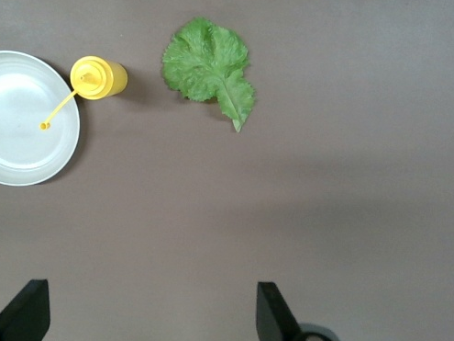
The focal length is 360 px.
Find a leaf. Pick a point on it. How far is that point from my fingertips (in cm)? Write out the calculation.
Where the fingertips would meet: pixel (155, 290), depth ~ 16.4 cm
Leaf: pixel (206, 55), depth ~ 51.3 cm
Ahead = object depth - fingertip depth = 51.3 - 16.4 = 34.9 cm
Right of the fingertips ~ 5.0 cm
Down from the fingertips ~ -21.1 cm
Distance = sqrt(ahead**2 + right**2 + down**2) = sqrt(34.9**2 + 5.0**2 + (-21.1)**2) = 41.1 cm
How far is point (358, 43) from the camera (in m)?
0.52
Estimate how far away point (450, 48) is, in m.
0.52
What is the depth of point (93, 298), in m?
0.61
